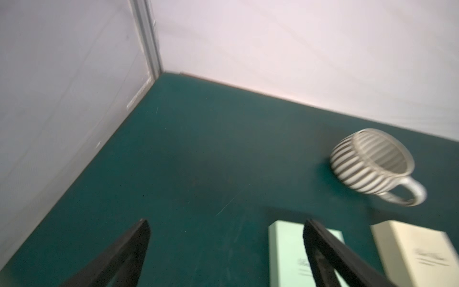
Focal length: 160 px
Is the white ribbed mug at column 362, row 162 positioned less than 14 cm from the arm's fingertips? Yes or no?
No
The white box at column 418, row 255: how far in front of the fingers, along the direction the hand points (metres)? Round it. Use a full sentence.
The remaining forward travel before the fingers are even with the white box at column 418, row 255 is 0.06 m.
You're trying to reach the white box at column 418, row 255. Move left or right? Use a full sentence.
To bring the tool in line with the white box at column 418, row 255, nudge it right.
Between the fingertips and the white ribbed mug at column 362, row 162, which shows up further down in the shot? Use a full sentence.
In the shot, the fingertips appear further down.
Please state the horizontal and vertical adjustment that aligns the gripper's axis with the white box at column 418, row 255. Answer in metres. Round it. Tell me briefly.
The gripper should go 0.25 m right and 0.13 m down.
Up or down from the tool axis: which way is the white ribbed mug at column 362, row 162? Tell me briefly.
The gripper should go down.
